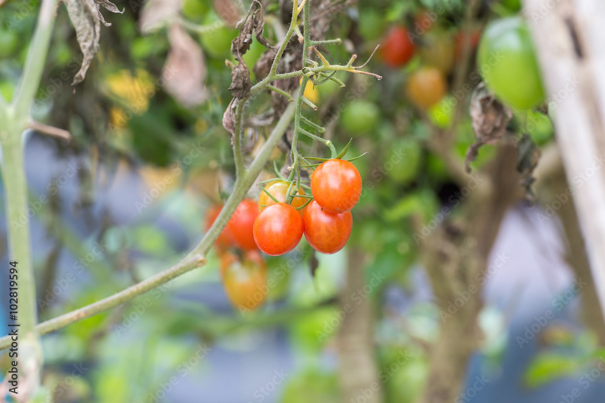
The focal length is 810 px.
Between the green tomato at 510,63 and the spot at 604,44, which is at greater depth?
The green tomato at 510,63.

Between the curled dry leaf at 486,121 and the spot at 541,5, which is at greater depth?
The curled dry leaf at 486,121.

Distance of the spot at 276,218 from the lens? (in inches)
13.6 inches.

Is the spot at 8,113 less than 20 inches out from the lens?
Yes.

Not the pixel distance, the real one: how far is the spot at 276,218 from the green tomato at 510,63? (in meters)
0.125 meters.

